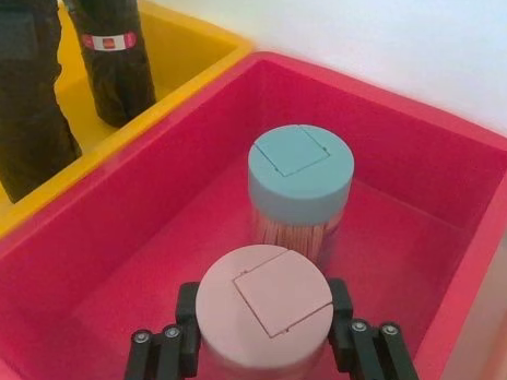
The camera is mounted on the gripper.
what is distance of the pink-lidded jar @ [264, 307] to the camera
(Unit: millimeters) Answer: 146 mm, roughly.
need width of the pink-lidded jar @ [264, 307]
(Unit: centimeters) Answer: It measures about 4.7 cm.
